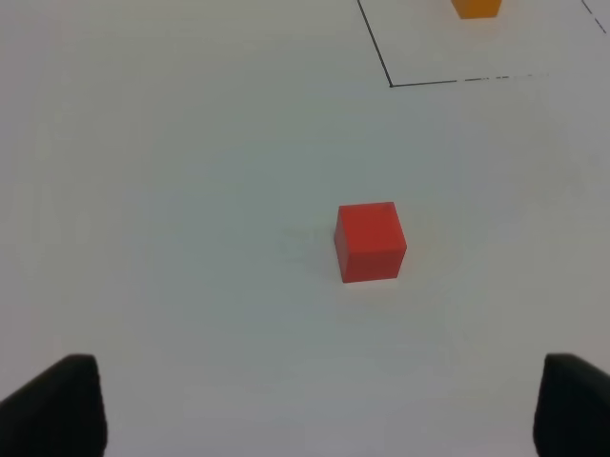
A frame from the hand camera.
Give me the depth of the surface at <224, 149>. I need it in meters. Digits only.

0.443

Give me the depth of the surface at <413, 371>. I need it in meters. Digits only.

0.344

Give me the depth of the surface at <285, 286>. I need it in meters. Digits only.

0.374

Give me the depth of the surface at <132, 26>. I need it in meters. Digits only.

0.524

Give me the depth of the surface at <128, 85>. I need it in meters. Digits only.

0.479

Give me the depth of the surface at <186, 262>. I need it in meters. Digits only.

0.381

